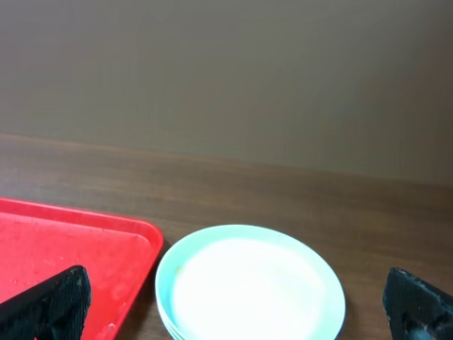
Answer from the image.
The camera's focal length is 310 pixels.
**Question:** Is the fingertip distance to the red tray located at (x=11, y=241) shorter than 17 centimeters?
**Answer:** no

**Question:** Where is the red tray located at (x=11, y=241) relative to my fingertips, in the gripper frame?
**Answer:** left 26.5 centimeters; down 15.3 centimeters; forward 21.4 centimeters

